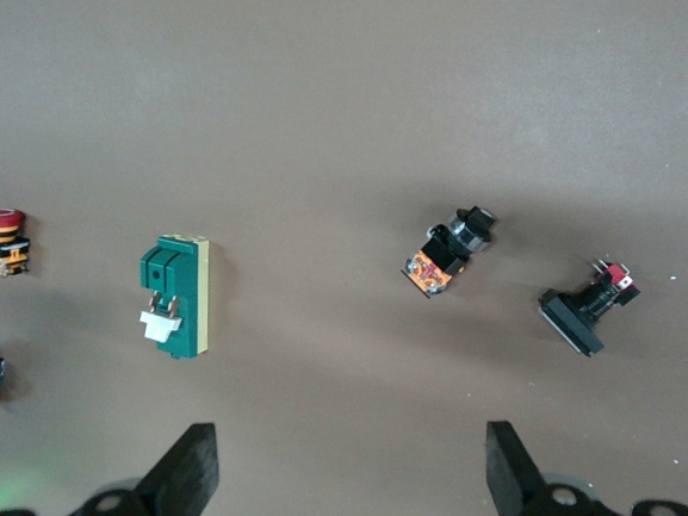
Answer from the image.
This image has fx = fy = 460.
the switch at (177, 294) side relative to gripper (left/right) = Left.
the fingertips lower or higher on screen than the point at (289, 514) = Higher.
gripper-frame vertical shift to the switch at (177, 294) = Up by 0.4cm.
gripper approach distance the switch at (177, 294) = 27.5cm.
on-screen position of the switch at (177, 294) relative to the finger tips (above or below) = Above.
